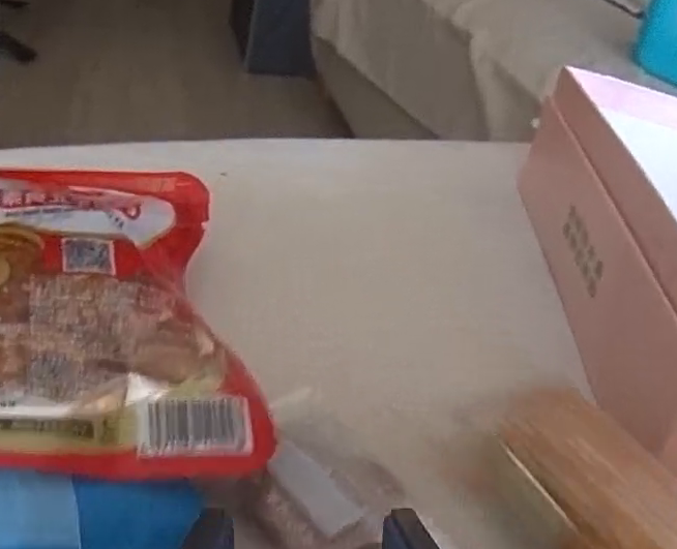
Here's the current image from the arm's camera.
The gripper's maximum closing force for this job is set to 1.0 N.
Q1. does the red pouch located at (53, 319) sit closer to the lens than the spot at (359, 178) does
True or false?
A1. True.

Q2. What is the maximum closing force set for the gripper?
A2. The gripper's maximum closing force is set to 1.0 N.

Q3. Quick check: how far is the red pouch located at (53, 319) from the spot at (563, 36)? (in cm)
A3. 101.5

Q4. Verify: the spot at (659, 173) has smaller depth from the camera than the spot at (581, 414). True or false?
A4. False.

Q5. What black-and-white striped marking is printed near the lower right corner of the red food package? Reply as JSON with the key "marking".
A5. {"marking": "barcode"}

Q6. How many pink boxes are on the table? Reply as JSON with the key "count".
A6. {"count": 1}

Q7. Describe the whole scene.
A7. A pale tabletop holds a shiny packaged food item on the left, a pink box on the right and a blurry brown object in the lower right corner. Something blue and a clear-looking packet lie near the bottom edge, where two dark gripper tips are visible. Behind the table are a floor and a piece of furniture covered in light fabric.

